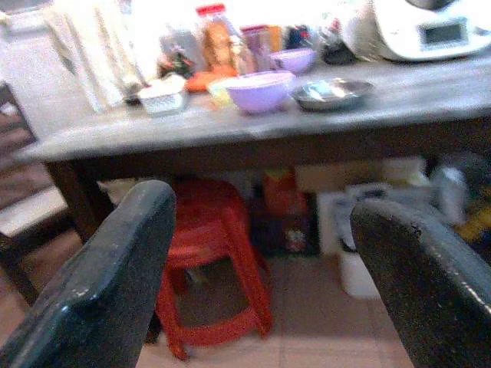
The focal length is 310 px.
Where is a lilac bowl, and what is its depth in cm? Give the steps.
Pixel: (258, 92)
Opposite edges: (231, 97), (289, 87)
Size in the image = √((289 - 231)² + (97 - 87)²) = 59 px
Real size ≈ 11.5 cm
Distance = focal length × real size / size in the image = 310 × 11.5 / 59 = 60.4 cm
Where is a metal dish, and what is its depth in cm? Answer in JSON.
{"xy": [331, 91], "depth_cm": 64.6}
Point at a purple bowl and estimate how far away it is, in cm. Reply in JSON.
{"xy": [295, 60], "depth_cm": 92.4}
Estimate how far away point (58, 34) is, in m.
1.14
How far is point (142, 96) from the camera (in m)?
0.75
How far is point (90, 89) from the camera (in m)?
1.22
